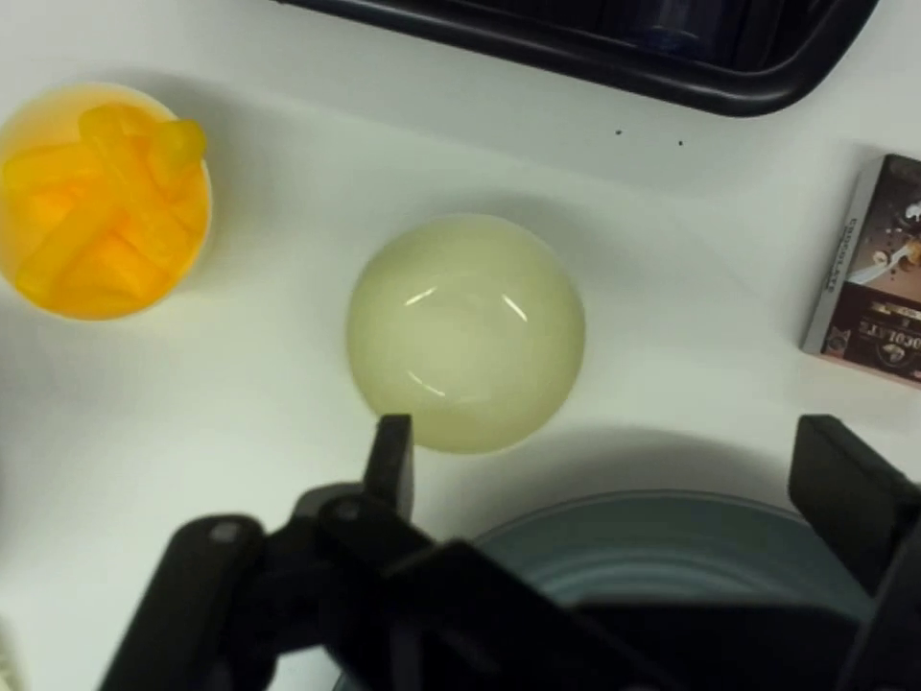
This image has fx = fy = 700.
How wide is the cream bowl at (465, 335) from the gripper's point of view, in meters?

0.094 m

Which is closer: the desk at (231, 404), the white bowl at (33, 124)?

the white bowl

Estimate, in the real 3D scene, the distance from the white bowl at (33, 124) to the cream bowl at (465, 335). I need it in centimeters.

16.9 cm

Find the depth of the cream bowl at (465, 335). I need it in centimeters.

28.0 cm

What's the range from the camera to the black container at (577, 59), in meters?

0.236 m

